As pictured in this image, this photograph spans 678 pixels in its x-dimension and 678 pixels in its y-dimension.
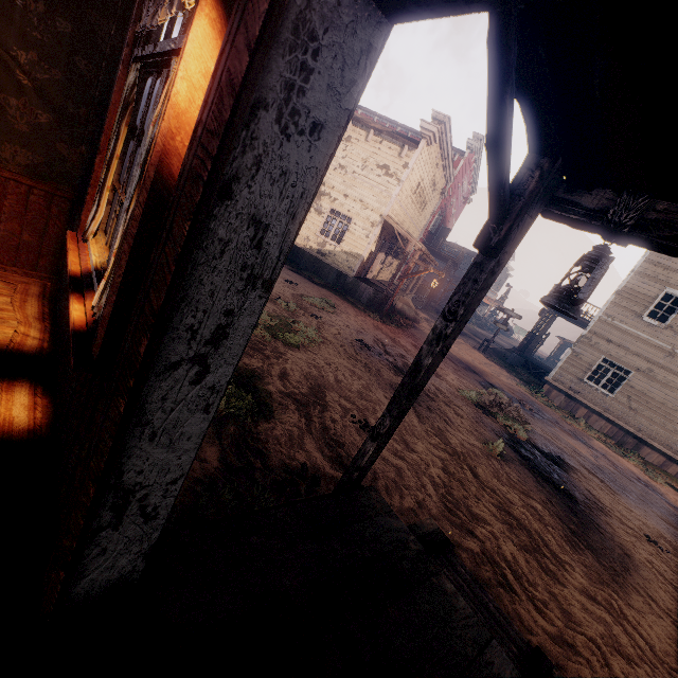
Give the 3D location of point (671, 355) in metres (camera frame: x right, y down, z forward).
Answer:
(15.22, 0.75, 15.53)

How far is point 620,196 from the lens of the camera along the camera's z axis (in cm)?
191

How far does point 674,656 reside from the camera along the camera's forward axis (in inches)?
174

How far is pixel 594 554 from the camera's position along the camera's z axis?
580 cm

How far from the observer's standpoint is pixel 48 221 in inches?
120

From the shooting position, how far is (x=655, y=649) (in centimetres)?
436

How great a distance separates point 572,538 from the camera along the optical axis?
5918mm

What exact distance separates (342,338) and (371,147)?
10.4 m

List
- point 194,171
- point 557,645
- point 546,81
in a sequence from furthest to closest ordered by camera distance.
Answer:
point 557,645 > point 546,81 > point 194,171

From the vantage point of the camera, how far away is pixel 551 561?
4980 millimetres

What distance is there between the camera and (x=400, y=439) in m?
6.11

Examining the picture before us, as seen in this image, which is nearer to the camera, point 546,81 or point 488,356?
point 546,81

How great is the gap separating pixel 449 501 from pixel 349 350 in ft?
16.3

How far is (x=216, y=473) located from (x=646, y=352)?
796 inches

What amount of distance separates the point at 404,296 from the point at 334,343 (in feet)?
41.5

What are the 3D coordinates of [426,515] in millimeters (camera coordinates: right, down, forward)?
(1166, 2354, 4523)

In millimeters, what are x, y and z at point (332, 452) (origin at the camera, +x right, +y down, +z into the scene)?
(-96, 1592, 4738)

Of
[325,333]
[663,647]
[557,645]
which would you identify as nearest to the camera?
[557,645]

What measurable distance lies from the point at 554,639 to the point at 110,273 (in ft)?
17.7

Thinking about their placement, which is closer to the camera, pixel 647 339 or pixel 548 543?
pixel 548 543

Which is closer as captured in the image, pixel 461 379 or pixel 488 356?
pixel 461 379

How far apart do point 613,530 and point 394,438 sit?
539 cm

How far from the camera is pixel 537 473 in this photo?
790 centimetres
